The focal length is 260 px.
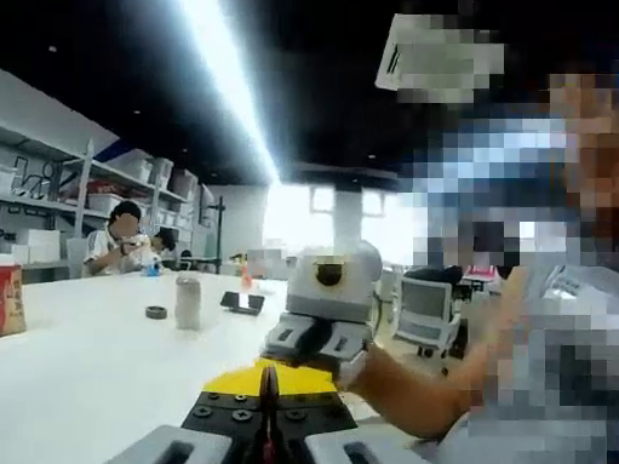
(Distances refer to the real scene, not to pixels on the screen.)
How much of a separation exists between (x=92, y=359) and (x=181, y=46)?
7.727 feet

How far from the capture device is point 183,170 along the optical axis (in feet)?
13.81

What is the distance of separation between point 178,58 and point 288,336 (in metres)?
2.56

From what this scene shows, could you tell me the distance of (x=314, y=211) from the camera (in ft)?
15.71

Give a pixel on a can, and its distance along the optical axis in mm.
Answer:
(188, 302), 639 mm

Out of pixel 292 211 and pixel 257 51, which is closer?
pixel 257 51

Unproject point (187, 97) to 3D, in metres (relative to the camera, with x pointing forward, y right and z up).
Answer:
(2.378, -1.326, 1.565)

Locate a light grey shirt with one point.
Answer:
(559,355)

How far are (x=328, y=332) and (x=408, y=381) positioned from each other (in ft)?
0.55

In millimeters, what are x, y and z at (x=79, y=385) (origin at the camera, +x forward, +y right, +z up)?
(227, -367, -248)

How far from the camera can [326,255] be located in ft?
0.70

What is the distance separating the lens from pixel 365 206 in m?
4.77

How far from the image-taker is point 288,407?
0.209ft

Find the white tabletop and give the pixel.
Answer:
(44, 381)

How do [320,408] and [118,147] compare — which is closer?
[320,408]

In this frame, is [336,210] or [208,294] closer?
[208,294]

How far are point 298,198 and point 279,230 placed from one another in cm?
72.6

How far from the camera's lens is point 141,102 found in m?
2.25

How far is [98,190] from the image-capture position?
246.8 centimetres

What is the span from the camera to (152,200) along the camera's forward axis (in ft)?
10.65
